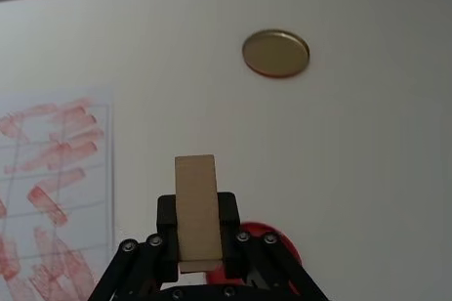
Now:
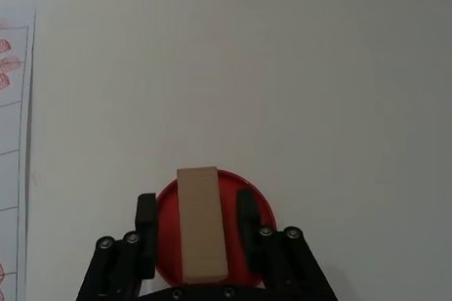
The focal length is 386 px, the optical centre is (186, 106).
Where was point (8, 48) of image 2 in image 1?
[94, 122]
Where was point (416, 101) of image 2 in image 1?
[414, 171]
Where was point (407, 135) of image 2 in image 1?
[407, 198]
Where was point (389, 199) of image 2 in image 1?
[391, 250]
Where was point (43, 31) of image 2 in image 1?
[120, 108]
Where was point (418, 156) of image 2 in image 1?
[415, 216]
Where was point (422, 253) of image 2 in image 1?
[418, 293]
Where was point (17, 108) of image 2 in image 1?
[102, 169]
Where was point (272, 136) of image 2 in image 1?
[299, 196]
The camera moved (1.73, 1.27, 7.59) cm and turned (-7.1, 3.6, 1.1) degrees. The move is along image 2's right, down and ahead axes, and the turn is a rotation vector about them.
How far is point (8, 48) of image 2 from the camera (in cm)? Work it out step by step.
Match in image 1: (94, 122)
Lens distortion: small
Corrected for the turn = (94, 122) rotated by (7.1, -3.6, -1.1) degrees = (68, 76)
Shift in x = 68 - 8 = 60 px
Pixels from centre = 68 - 186 = -118 px
Depth = (focal length * move right - pixels from centre * move ahead) / shift = (386 * 1.73 - (-118) * 7.59) / 60 = (667.78 - (-895.62)) / 60 = 1563.4 / 60 = 26.1 cm
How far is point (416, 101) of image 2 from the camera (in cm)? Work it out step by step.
Match in image 1: (414, 171)
Lens distortion: small
Corrected for the turn = (414, 171) rotated by (7.1, -3.6, -1.1) degrees = (381, 117)
Shift in x = 381 - 416 = -35 px
Pixels from centre = 381 - 186 = 195 px
Depth = (focal length * move right - pixels from centre * move ahead) / shift = (386 * 1.73 - 195 * 7.59) / (-35) = (667.78 - 1480.05) / (-35) = -812.27 / (-35) = 23.2 cm
